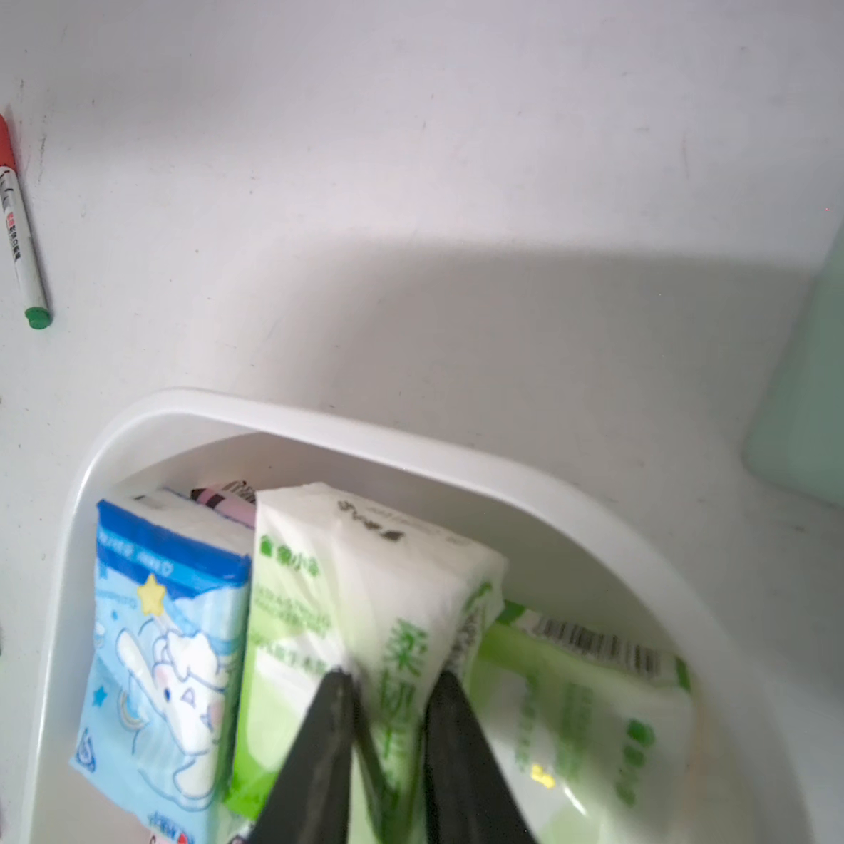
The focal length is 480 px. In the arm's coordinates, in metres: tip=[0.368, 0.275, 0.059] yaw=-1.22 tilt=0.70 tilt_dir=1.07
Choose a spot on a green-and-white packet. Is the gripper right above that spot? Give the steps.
Green-and-white packet: at (358, 578)
Going straight down, the gripper lands at: (466, 618)
Error right in the picture ~ 0.001 m
Error up in the picture ~ 0.024 m
Picture right, in the arm's axes = (cos(yaw), sin(yaw)) = (cos(-1.22), sin(-1.22)) = (0.344, -0.939)
Picture up, in the arm's axes = (-sin(yaw), cos(yaw)) = (0.939, 0.344)
Move = error right * picture right + error up * picture up = 0.001 * (0.344, -0.939) + 0.024 * (0.939, 0.344) = (0.023, 0.007) m
New position = tip + move = (0.368, 0.275) + (0.023, 0.007) = (0.391, 0.282) m
Length of the move = sqrt(0.023**2 + 0.007**2) = 0.024 m
Lined up (within 0.02 m)? 0.024 >= 0.02, so no
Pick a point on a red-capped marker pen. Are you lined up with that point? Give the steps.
Red-capped marker pen: at (14, 214)
Going straight down, the gripper lands at: (466, 618)
Error right in the picture ~ -0.251 m
Error up in the picture ~ 0.164 m
Picture right, in the arm's axes = (cos(yaw), sin(yaw)) = (cos(-1.22), sin(-1.22)) = (0.344, -0.939)
Picture up, in the arm's axes = (-sin(yaw), cos(yaw)) = (0.939, 0.344)
Move = error right * picture right + error up * picture up = -0.251 * (0.344, -0.939) + 0.164 * (0.939, 0.344) = (0.068, 0.292) m
New position = tip + move = (0.368, 0.275) + (0.068, 0.292) = (0.436, 0.567) m
Length of the move = sqrt(0.068**2 + 0.292**2) = 0.300 m
Lined up (within 0.02 m)? 0.300 >= 0.02, so no
